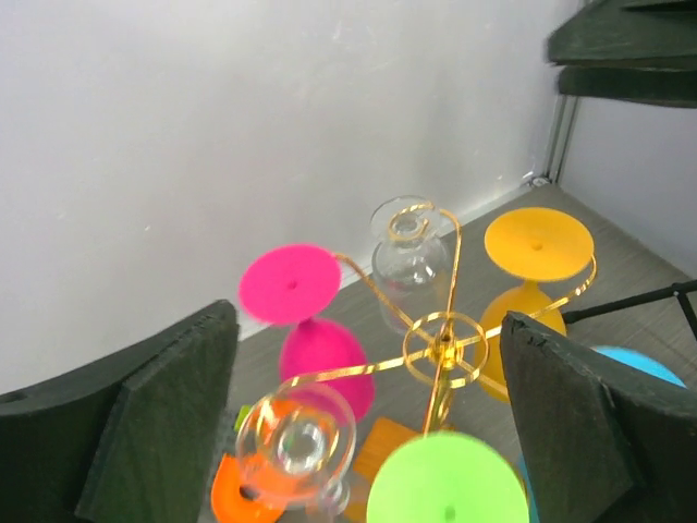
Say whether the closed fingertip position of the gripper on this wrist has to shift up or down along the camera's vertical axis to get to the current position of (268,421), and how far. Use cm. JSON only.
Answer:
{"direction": "down", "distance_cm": 7.5}

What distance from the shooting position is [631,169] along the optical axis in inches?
30.01

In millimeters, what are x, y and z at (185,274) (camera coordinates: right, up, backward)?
(-215, -17, -639)

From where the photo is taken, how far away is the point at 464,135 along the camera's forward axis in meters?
0.752

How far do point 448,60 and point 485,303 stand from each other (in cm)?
36.0

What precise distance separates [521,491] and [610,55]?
205 millimetres

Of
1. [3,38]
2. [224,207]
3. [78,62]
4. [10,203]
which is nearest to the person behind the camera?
[3,38]

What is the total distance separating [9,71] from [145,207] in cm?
17.9

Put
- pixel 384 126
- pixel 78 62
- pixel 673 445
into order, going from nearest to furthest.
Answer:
pixel 673 445 → pixel 78 62 → pixel 384 126

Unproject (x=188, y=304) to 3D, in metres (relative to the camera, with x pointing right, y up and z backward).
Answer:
(-0.222, -0.060, -0.674)

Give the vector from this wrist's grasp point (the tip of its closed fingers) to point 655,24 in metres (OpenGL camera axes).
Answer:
(0.123, 0.119, -0.040)

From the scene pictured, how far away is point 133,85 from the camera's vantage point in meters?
0.475

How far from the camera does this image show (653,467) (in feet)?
0.211

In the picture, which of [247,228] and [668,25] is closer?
[668,25]

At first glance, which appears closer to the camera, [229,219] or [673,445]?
[673,445]

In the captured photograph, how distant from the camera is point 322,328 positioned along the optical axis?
390 mm

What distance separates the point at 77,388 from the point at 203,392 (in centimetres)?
4.2

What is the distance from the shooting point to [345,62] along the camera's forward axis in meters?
0.572

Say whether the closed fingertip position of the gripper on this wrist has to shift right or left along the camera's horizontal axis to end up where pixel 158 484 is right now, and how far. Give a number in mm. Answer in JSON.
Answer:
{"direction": "left", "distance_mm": 45}

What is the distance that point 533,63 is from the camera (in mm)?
731

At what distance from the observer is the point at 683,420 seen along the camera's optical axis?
0.059 m

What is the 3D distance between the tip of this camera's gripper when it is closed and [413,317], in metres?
0.264

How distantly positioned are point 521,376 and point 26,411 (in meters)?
0.108

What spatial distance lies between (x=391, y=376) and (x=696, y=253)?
0.527 m

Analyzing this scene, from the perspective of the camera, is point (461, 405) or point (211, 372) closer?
point (211, 372)

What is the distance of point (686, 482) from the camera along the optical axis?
0.058 meters

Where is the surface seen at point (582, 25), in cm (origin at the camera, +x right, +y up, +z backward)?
(10.5, 10.6, -20.4)
